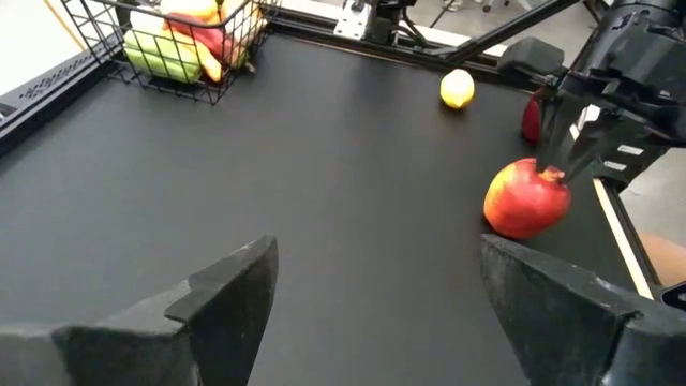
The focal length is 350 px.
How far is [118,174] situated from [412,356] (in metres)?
0.354

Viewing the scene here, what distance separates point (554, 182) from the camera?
0.345 m

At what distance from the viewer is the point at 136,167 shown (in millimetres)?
386

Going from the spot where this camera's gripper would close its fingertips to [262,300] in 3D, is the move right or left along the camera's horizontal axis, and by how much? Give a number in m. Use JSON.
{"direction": "left", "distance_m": 0.032}

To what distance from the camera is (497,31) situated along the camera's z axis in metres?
0.584

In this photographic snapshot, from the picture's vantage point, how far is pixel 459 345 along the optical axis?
0.308 m

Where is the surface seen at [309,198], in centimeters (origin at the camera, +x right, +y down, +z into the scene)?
(-4.1, 0.3, 39.3)

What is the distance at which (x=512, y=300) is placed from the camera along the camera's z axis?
3.43 inches

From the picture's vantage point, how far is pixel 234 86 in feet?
1.673

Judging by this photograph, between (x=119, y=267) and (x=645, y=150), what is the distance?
0.868m

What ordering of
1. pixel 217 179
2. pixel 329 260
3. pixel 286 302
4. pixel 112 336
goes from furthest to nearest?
pixel 217 179 > pixel 329 260 > pixel 286 302 > pixel 112 336

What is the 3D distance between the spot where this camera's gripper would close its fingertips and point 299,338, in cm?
21.5

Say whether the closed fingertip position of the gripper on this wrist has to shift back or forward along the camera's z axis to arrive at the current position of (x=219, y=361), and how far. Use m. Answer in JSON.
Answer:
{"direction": "back", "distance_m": 0.040}

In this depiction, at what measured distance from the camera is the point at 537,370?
7.9 centimetres

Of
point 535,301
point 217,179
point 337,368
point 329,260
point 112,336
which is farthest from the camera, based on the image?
point 217,179

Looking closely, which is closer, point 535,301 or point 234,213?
point 535,301

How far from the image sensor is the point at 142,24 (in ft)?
1.558

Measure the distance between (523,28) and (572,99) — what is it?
33.3 cm

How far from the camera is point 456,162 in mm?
471

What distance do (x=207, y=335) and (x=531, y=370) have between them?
0.073 metres

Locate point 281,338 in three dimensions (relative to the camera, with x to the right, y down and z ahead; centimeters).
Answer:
(-5.4, 11.9, 29.1)

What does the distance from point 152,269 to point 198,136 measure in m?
0.185

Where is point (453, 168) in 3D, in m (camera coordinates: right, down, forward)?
(0.144, -0.037, 0.462)

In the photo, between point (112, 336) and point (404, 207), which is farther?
point (404, 207)

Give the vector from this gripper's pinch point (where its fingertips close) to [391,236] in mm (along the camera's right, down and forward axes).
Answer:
(39, 24, 266)

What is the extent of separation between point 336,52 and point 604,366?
2.071 ft

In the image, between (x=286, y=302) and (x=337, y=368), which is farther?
(x=286, y=302)
